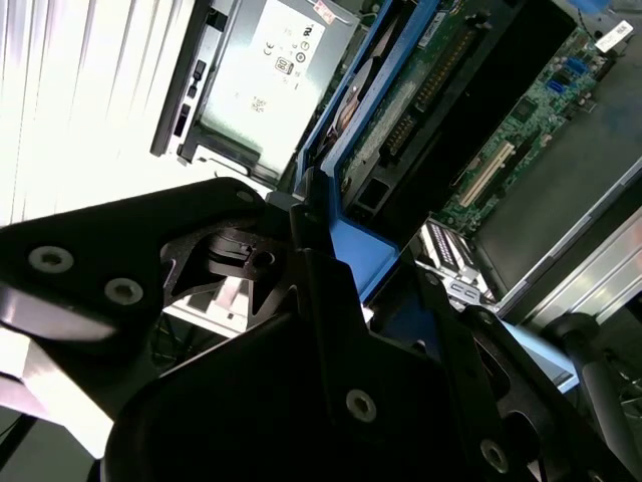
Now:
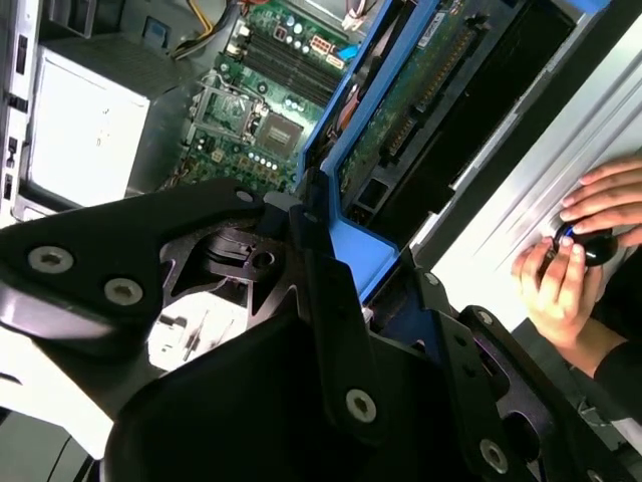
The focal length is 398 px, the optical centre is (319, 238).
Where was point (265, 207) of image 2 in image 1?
on the gripper
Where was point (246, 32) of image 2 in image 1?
out of view
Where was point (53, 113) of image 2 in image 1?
[248, 34]
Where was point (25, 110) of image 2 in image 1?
[223, 29]
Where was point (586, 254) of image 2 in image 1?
out of view
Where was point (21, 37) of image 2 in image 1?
out of view
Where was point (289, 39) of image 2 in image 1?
out of view
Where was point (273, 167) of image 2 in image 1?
hidden
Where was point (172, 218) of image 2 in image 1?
on the gripper
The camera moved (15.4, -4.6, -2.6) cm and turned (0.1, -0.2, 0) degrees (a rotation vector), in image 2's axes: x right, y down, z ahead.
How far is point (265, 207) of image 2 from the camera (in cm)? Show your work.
Same point in image 1: it moves with the camera, so can't triangulate
Depth by eye ≈ 11.7 cm
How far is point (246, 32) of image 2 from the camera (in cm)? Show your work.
Same point in image 1: out of view, so can't triangulate
Depth by eye ≈ 37.2 cm
